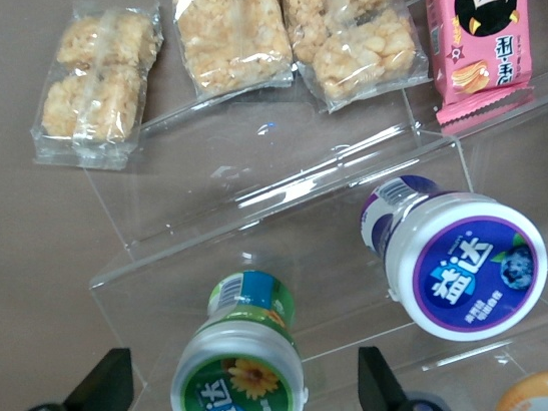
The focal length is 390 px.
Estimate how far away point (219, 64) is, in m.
0.25
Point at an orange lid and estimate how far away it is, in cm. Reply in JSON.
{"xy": [547, 399], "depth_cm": 15.7}
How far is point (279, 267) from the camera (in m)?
0.32
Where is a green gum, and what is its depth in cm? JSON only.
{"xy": [239, 387], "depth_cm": 15.3}
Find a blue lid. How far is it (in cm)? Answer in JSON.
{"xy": [466, 266], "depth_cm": 13.8}
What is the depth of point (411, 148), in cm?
28.8
